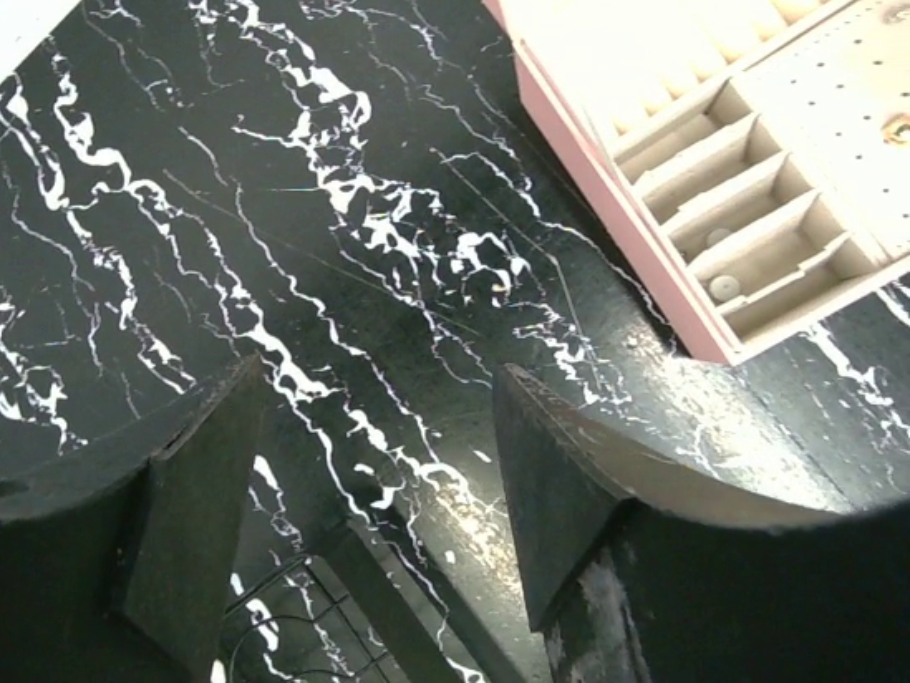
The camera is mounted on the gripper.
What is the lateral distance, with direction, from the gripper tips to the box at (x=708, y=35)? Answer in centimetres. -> 14.5 right
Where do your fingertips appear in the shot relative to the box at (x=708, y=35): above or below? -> below
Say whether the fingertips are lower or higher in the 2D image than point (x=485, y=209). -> lower
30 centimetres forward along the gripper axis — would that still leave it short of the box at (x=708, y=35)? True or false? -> false
